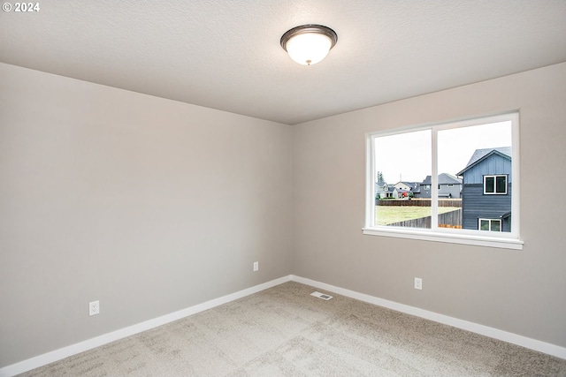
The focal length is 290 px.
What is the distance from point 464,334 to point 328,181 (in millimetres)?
2252

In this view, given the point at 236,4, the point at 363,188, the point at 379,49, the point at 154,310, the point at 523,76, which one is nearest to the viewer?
the point at 236,4

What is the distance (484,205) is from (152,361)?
11.1 ft

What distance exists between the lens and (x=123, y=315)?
2779 mm

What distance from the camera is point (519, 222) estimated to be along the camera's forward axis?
257 centimetres

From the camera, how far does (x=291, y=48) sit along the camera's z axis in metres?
1.87

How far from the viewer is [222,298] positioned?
3.56 m

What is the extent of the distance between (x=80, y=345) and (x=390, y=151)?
3794 mm

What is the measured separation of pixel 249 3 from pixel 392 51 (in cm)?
113

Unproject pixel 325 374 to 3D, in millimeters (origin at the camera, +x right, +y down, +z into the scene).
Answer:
(321, 1425, 2189)

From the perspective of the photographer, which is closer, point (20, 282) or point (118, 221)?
point (20, 282)

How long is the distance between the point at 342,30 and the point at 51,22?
69.3 inches

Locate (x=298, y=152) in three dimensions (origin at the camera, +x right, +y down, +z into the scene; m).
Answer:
(0.24, -0.56, 4.42)

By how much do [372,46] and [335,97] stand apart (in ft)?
3.72

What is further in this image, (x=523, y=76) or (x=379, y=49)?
(x=523, y=76)

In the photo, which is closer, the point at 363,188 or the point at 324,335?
the point at 324,335

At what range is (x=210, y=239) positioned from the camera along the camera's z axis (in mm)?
3490

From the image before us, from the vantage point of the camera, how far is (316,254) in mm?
4164

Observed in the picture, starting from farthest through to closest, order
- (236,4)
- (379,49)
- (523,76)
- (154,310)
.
(154,310) > (523,76) > (379,49) > (236,4)

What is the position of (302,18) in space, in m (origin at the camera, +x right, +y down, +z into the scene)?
(0.11, -0.99, 1.68)

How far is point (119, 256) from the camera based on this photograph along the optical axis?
277 cm

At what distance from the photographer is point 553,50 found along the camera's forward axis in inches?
83.4

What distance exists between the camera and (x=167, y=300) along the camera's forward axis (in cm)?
310
